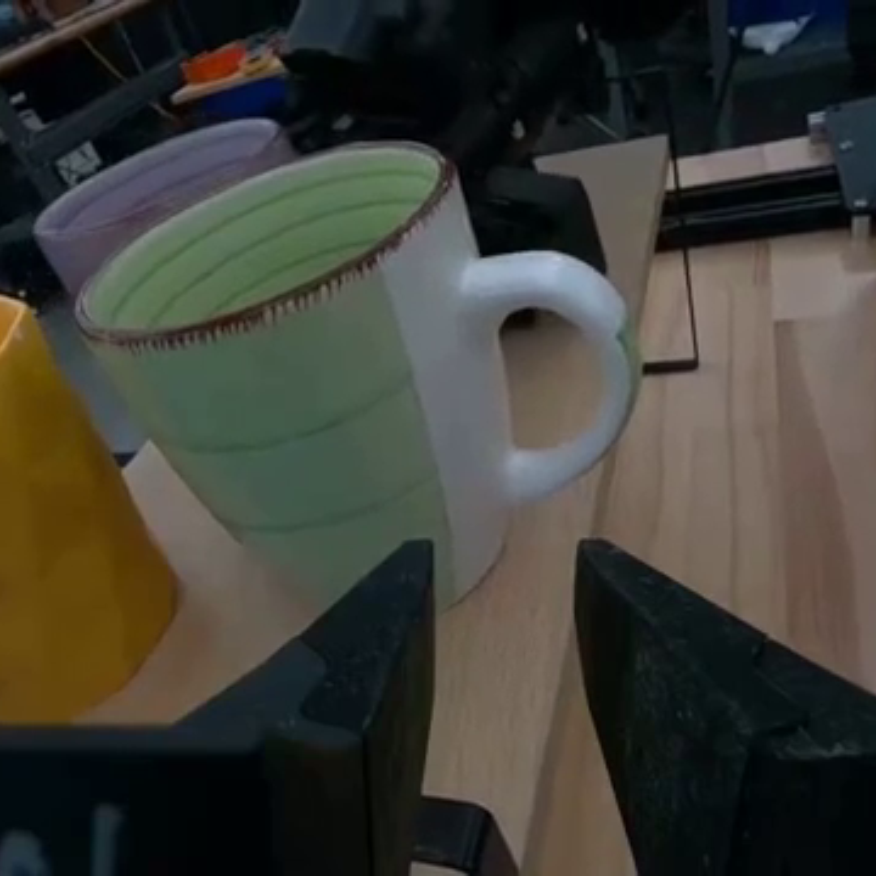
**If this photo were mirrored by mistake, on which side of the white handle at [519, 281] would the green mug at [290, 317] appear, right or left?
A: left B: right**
B

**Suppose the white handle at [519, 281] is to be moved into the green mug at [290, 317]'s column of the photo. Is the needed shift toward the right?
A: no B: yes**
A

